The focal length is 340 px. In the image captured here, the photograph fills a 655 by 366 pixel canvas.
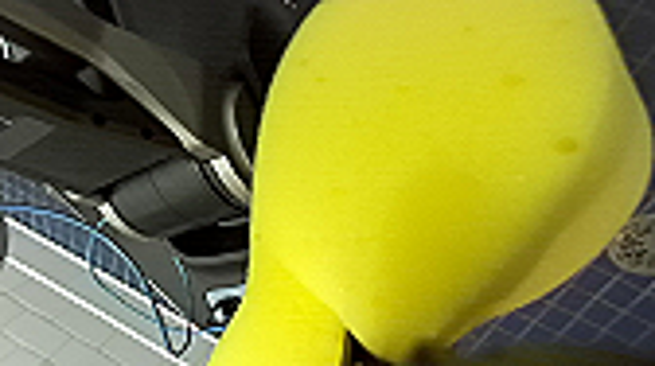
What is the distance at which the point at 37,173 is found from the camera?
0.265 meters

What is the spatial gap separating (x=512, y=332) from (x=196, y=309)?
25.77 inches

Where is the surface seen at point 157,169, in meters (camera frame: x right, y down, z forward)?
(-0.140, -0.015, 0.296)

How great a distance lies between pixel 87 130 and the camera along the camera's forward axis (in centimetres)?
21.5

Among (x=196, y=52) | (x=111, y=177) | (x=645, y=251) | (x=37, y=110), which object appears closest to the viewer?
(x=37, y=110)

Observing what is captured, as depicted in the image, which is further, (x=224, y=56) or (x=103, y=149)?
(x=224, y=56)

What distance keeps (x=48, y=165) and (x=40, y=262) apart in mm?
1048

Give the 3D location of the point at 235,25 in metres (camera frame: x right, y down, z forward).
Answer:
(-0.086, -0.168, 0.354)

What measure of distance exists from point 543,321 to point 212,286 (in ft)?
2.192

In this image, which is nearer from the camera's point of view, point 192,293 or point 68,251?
point 192,293

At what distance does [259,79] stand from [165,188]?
0.127 meters

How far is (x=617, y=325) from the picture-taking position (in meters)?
0.655

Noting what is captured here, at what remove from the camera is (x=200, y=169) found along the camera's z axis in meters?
0.280

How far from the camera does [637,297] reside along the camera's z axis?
626mm

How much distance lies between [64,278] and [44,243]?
0.168 meters

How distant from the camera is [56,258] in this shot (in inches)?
41.96

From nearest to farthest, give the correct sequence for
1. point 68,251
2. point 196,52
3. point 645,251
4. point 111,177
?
point 111,177, point 196,52, point 645,251, point 68,251

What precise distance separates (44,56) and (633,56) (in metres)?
0.661

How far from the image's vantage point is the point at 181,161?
28.4cm

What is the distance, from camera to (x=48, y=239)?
1104 millimetres

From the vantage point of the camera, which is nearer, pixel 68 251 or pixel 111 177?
pixel 111 177

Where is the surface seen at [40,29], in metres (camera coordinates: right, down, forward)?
(-0.160, -0.091, 0.195)

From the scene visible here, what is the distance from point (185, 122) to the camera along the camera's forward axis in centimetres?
24.7
